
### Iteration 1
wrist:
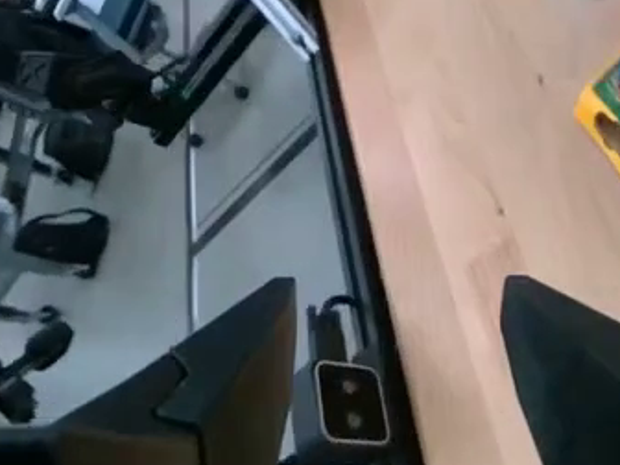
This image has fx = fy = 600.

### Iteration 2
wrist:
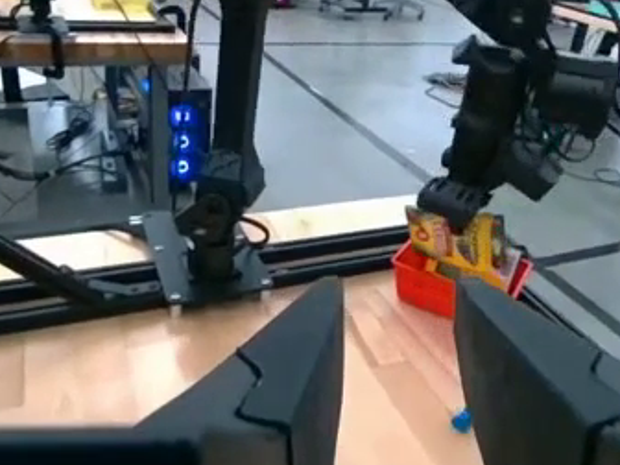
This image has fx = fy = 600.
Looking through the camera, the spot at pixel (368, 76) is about 4756 mm away.
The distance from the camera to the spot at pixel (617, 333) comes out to 2143 mm.
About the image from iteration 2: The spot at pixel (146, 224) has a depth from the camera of 815 mm.
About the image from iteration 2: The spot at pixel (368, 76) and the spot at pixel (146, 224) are 4189 mm apart.
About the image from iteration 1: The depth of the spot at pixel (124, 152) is 3739 mm.
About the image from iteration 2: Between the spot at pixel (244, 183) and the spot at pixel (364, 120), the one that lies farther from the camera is the spot at pixel (364, 120).
